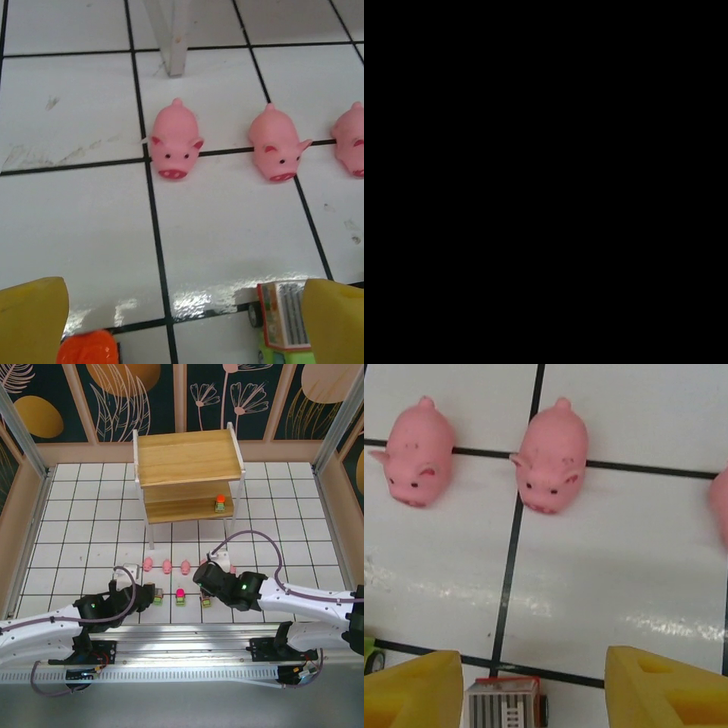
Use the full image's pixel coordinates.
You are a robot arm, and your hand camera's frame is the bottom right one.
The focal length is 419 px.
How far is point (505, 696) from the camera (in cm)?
15.2
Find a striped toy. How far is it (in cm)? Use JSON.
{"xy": [505, 715], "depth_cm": 15.1}
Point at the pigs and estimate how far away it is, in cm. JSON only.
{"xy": [550, 454], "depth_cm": 18.1}
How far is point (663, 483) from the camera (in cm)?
19.8
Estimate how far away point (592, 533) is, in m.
0.197
